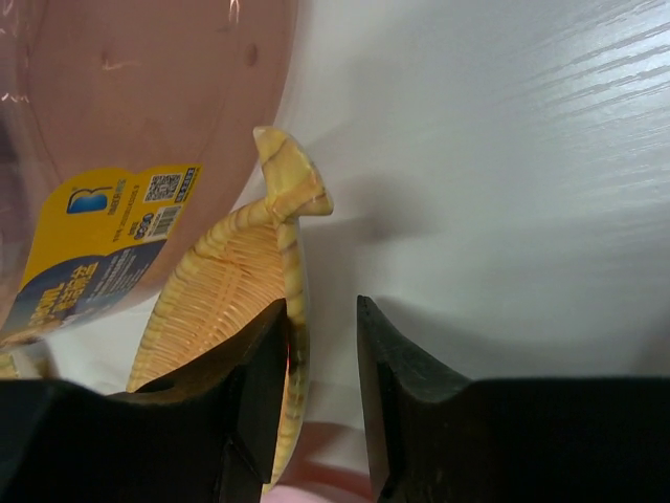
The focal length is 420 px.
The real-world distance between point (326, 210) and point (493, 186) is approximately 5.3 cm.
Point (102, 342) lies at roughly 33.8 cm from the camera.
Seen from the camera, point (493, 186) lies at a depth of 12.6 cm.
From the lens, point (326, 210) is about 11.2 cm away.
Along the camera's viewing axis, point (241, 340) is 10.3 cm out.
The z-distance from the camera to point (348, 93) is 15.3 cm.
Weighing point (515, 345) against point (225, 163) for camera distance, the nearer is point (515, 345).
